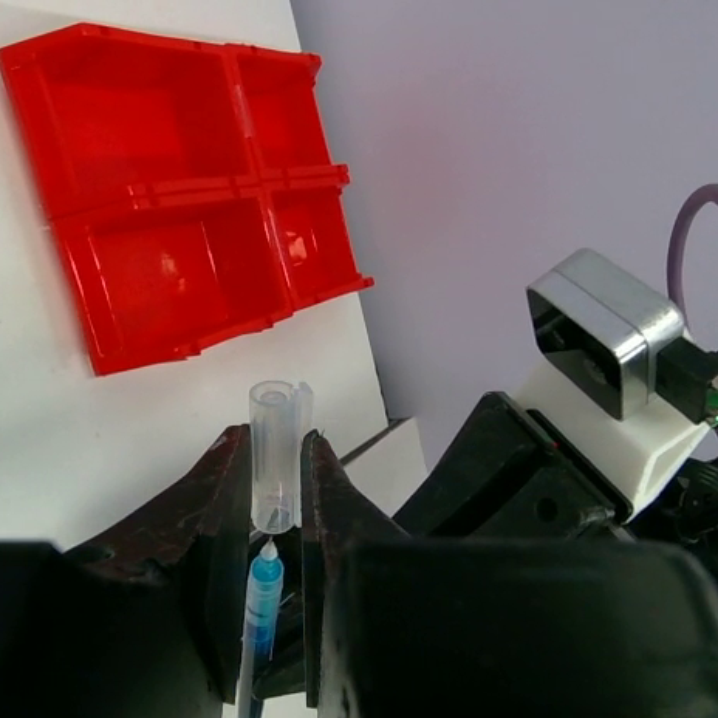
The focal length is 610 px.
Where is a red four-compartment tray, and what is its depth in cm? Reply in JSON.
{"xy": [188, 181], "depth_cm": 47.7}
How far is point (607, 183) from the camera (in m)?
0.62
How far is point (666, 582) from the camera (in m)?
0.03
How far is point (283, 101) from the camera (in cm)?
66.6
